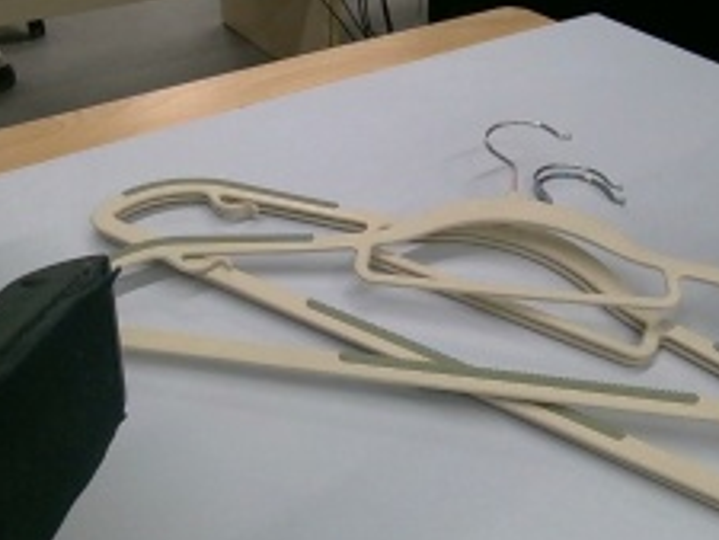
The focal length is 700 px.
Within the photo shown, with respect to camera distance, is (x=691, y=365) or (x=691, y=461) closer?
(x=691, y=461)

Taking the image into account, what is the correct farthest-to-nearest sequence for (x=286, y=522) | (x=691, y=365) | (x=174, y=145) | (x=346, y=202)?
(x=174, y=145) → (x=346, y=202) → (x=691, y=365) → (x=286, y=522)

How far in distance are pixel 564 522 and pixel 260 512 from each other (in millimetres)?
112

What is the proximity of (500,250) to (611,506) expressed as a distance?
155mm

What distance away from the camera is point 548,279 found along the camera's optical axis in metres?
0.365

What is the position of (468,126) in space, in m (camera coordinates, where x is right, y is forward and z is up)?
(0.077, 0.488, 0.102)

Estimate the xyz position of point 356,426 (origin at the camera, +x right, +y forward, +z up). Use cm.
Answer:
(-0.1, 28.6, -6.4)

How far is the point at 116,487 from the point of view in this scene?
259 millimetres

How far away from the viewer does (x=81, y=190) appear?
40.4 cm

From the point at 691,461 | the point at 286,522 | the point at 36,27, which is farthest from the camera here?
the point at 36,27

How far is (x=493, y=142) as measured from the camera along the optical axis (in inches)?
18.57

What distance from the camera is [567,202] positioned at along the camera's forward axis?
420 millimetres

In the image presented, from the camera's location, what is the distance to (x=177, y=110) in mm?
526

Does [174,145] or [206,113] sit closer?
[174,145]

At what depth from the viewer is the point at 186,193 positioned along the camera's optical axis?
1.297 ft

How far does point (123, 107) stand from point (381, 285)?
0.952 feet

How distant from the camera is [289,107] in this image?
1.629 feet

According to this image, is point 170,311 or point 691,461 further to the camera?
point 170,311

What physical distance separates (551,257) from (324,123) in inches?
7.56

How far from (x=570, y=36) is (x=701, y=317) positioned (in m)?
0.368

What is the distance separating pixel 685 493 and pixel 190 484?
0.622 feet

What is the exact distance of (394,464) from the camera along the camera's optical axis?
0.274 metres

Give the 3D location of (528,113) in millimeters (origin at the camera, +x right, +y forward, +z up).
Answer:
(124, 507, 115)
